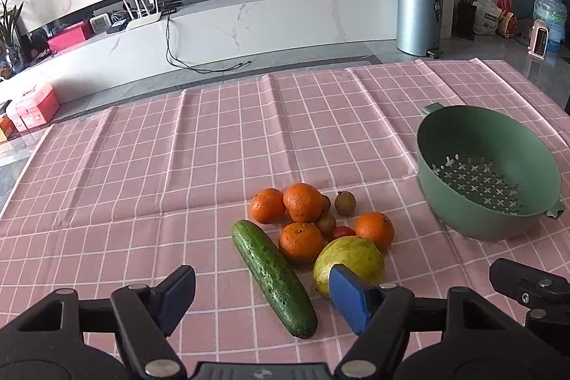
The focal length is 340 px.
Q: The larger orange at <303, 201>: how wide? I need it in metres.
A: 0.044 m
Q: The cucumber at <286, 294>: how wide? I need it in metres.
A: 0.035 m
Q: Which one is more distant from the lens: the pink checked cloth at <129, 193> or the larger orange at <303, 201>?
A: the pink checked cloth
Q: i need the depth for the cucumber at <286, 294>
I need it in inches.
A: 11.8 in
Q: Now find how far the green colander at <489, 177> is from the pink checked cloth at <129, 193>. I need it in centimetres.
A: 52.7 cm
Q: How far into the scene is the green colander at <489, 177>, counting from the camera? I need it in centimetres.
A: 39.2 cm
